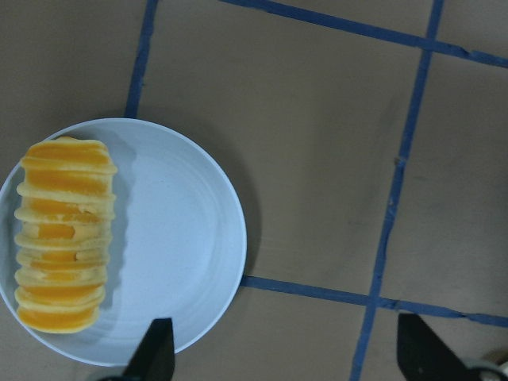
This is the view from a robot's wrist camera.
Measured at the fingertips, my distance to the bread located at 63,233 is 187 millimetres.
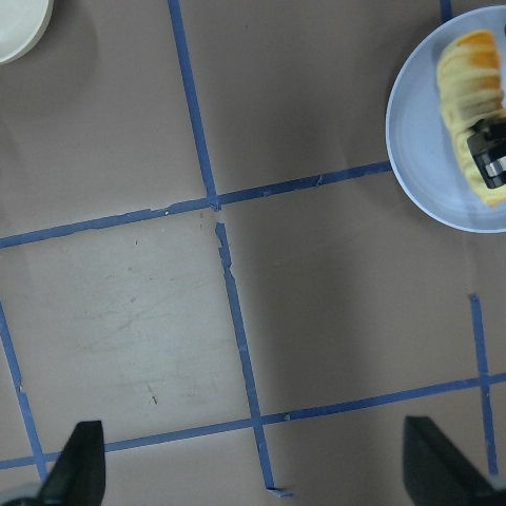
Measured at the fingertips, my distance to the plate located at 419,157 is 388 millimetres.
